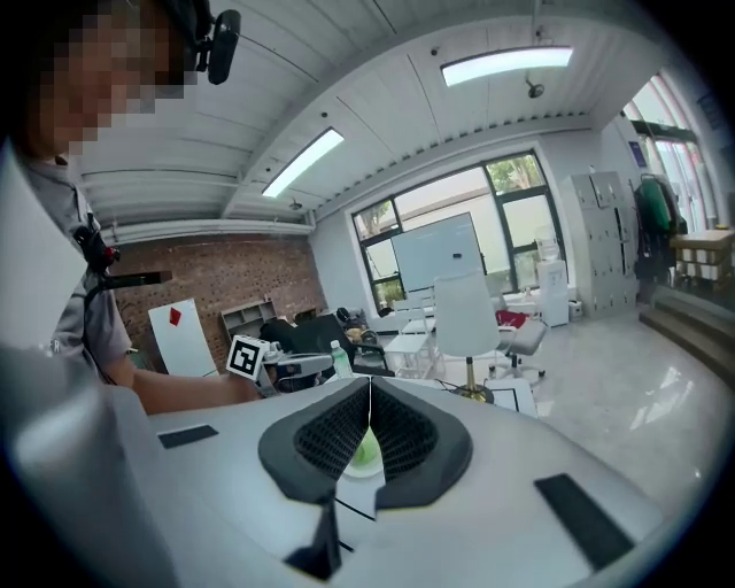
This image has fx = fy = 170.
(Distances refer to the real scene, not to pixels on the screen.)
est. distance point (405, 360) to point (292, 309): 2.3 m.
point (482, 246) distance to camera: 2.5 m.
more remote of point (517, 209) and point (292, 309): Point (292, 309).
